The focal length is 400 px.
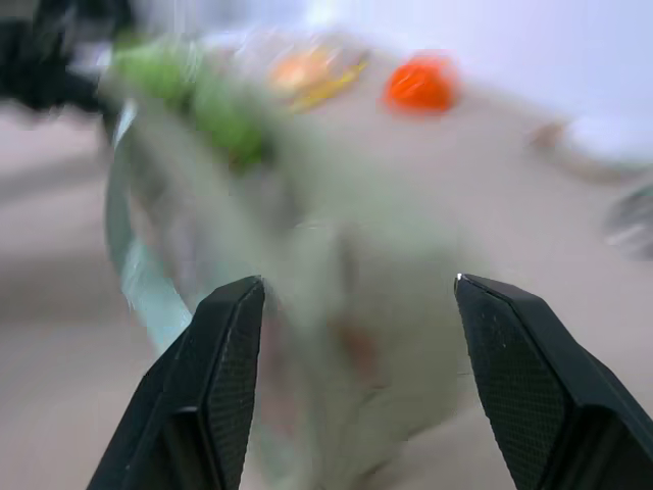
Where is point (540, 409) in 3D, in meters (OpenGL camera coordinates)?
(0.036, -0.027, -0.065)

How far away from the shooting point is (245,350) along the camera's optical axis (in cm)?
7.9

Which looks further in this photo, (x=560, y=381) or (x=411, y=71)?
(x=411, y=71)

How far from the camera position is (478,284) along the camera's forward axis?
92mm

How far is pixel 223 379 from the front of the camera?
6.6cm

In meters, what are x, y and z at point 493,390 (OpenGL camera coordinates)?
(0.035, -0.030, -0.081)

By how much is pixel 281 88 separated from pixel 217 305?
56.8cm

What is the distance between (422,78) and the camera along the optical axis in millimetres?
555

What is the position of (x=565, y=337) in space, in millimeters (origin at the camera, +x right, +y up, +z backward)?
(42, -16, -69)

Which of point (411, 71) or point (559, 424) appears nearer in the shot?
point (559, 424)

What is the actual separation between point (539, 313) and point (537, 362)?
0.040 feet

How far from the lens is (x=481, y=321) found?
0.09 metres

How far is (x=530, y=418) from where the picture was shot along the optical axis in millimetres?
68

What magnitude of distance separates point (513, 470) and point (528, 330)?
27mm

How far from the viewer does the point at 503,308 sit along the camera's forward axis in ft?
0.25

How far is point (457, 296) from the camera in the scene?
10.2cm

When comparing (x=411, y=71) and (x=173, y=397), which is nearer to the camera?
(x=173, y=397)

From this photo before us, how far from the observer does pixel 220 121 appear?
0.19 metres
